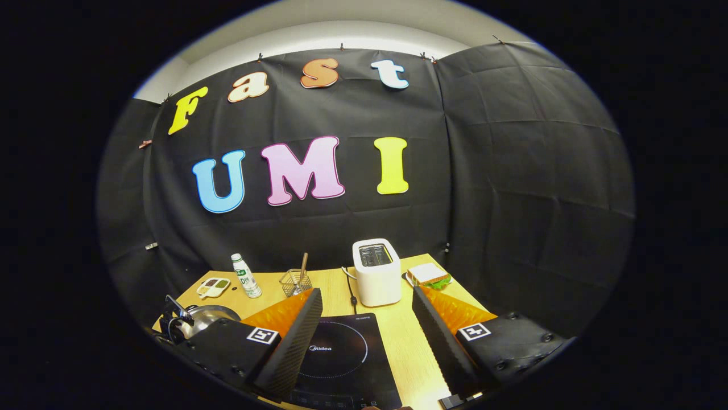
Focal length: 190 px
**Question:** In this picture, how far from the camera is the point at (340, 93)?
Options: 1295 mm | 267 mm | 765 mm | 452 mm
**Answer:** 765 mm

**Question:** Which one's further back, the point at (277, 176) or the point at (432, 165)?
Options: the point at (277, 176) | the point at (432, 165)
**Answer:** the point at (432, 165)

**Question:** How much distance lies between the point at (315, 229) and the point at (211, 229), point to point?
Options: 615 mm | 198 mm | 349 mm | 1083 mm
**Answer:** 615 mm

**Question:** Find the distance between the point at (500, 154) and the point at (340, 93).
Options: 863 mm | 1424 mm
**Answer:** 863 mm

